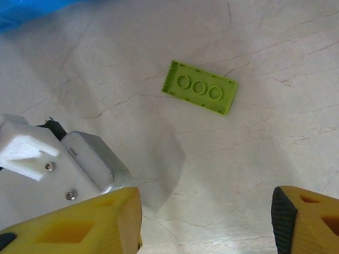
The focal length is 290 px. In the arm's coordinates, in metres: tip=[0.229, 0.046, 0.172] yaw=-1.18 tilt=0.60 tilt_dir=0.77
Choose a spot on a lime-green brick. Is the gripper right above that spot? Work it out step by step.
Lime-green brick: at (199, 87)
Going straight down, the gripper lands at: (252, 151)
Gap right in the picture ≈ -0.045 m
Gap up in the picture ≈ 0.059 m
Picture right, in the arm's axes = (cos(yaw), sin(yaw)) = (cos(-1.18), sin(-1.18)) = (0.381, -0.925)
Picture up, in the arm's axes = (-sin(yaw), cos(yaw)) = (0.925, 0.381)
Move = gap right · picture right + gap up · picture up = -0.045 · (0.381, -0.925) + 0.059 · (0.925, 0.381) = (0.037, 0.064) m
Goal = tip + move = (0.229, 0.046) + (0.037, 0.064) = (0.266, 0.110) m
Distance to move = √(0.037² + 0.064²) = 0.074 m
Lined up (within 0.02 m)? 0.074 ≥ 0.02, so no
